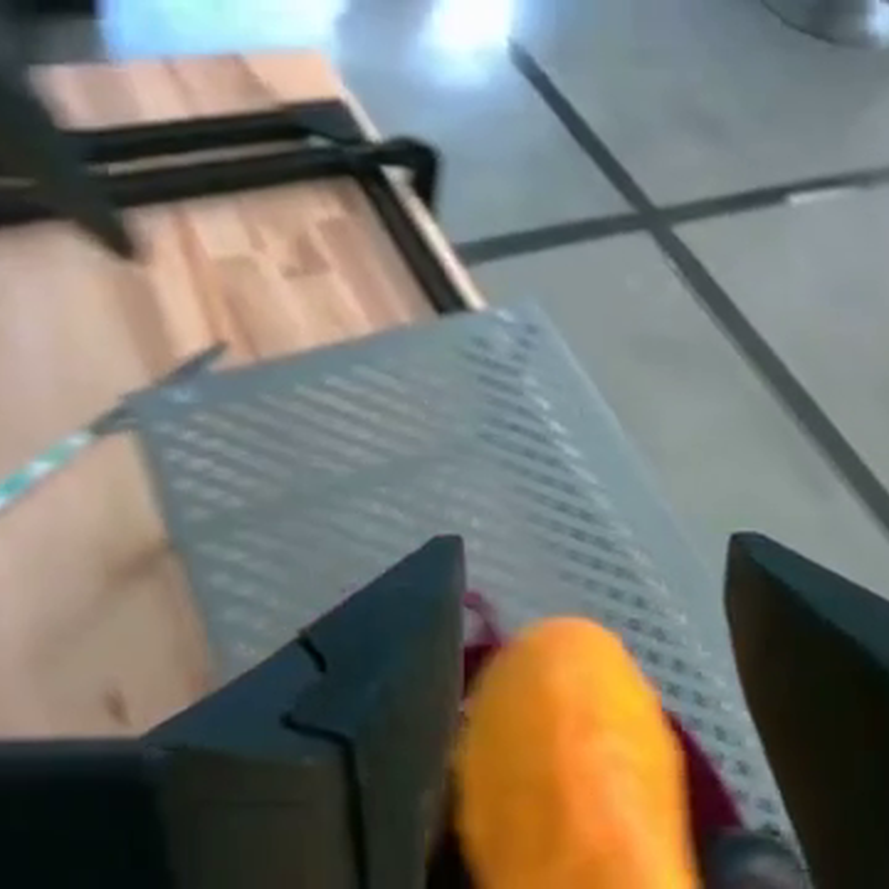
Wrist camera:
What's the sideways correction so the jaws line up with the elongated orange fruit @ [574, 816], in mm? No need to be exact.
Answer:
3mm left
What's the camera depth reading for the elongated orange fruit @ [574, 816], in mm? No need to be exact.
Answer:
170mm
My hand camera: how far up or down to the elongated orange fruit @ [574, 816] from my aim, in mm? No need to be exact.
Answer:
79mm down
